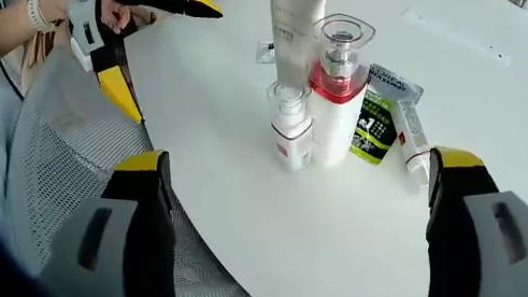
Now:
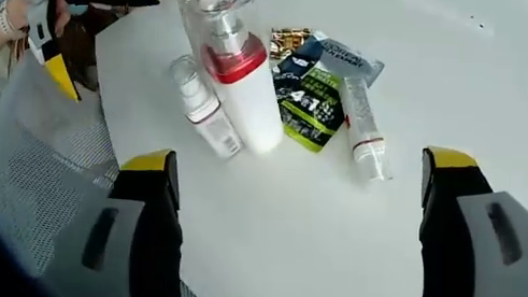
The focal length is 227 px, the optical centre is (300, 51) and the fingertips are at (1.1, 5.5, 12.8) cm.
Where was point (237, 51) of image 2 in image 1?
[348, 76]
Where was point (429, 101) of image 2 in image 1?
[461, 122]
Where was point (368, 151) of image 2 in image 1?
[420, 162]
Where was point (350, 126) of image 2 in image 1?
[405, 141]
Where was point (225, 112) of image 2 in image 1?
[312, 129]
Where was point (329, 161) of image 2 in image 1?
[386, 173]
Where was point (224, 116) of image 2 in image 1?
[311, 133]
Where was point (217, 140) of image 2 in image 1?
[299, 155]
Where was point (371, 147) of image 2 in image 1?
[421, 159]
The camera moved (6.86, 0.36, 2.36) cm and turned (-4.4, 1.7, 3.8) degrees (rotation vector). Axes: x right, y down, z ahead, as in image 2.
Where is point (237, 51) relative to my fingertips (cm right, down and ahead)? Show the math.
In image 1: (348, 76)
Lens distortion: small
Corrected for the turn = (348, 76) rotated by (4.4, -1.7, -3.8) degrees = (342, 55)
Disparity in x = 342 - 237 = 105 px
Pixels from centre = 342 - 300 = 42 px
Depth = (focal length · move right - pixels from centre · move ahead) / disparity = (227 · 6.86 - 42 · 2.36) / 105 = (1557.22 - 99.12) / 105 = 1458.1 / 105 = 13.9 cm
Right of the camera = (x - centre x) · depth / focal length = (237 - 300) · 13.9 / 227 = -3.9 cm
Down from the camera = (y - centre y) · depth / focal length = (51 - 51) · 13.9 / 227 = 0.0 cm
Offset = (right, down, depth) - fingertips = (-3.9, 0.0, 13.9) - (1.1, 5.5, 12.8) = (-5.0, -5.5, 1.1) cm
Between the fingers? no
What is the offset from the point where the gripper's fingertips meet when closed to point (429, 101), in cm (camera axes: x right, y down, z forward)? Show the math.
In image 1: (461, 122)
Lens distortion: too large to triangulate
Depth ≈ 24.5 cm
Right of the camera ≈ 16.0 cm
Down from the camera ≈ 6.2 cm
Offset = (right, down, depth) - fingertips = (16.0, 6.2, 24.5) - (1.1, 5.5, 12.8) = (14.9, 0.7, 11.7) cm
Between the fingers? no
